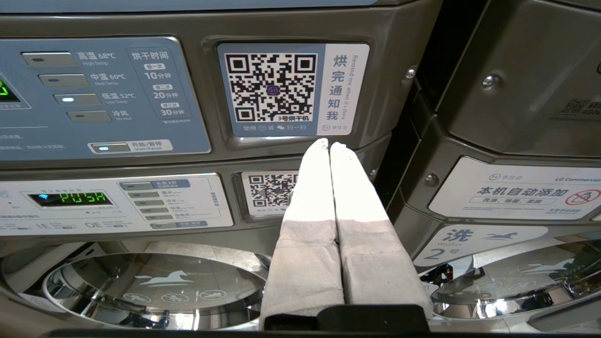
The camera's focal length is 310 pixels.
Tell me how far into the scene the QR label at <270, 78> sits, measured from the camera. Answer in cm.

Approximately 22.5 centimetres.

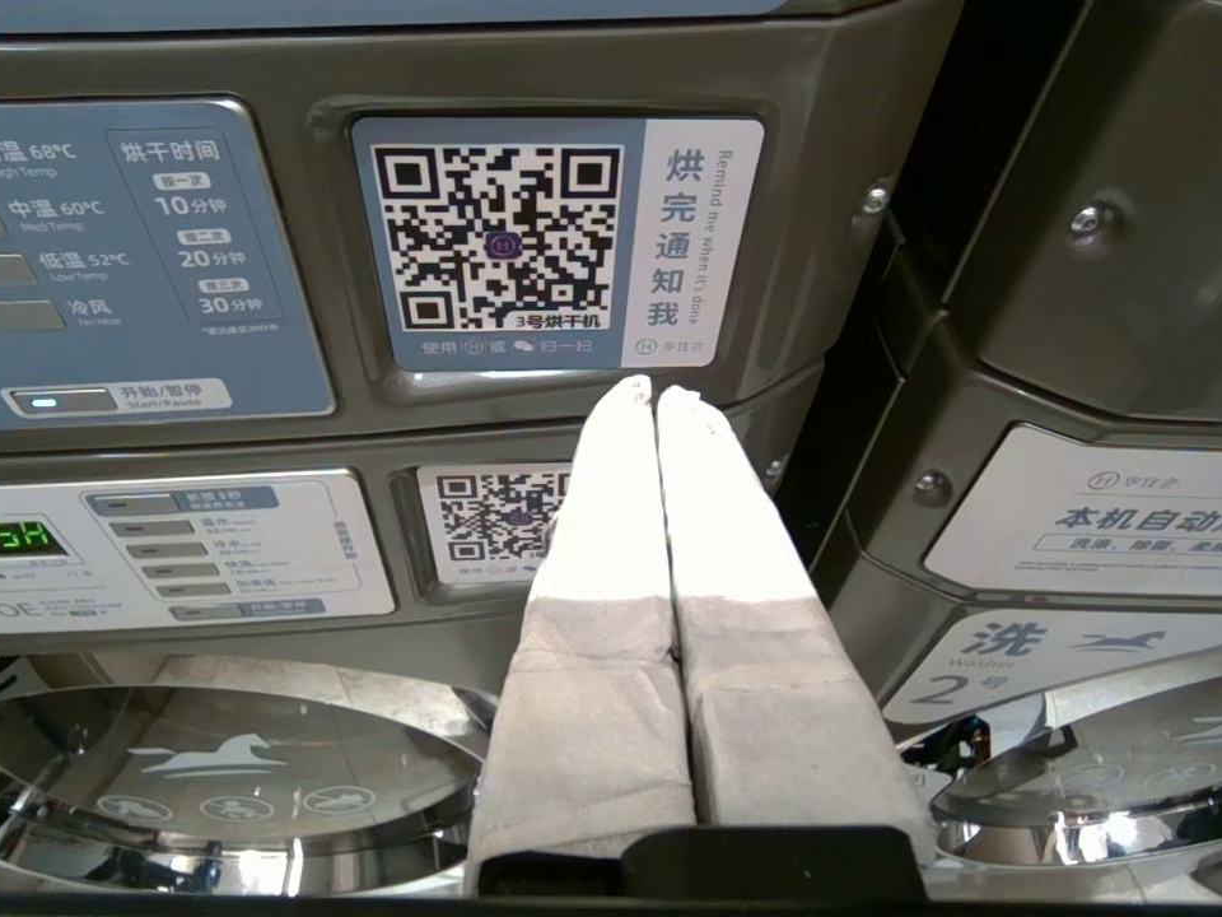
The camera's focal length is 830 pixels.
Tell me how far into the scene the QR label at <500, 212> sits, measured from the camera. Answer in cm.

Approximately 22.5 centimetres.

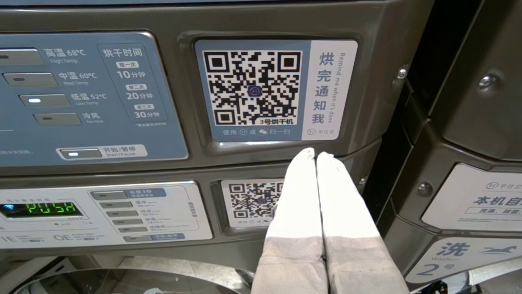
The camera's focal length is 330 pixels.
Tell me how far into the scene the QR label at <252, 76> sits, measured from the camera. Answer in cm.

Approximately 22.4 centimetres.

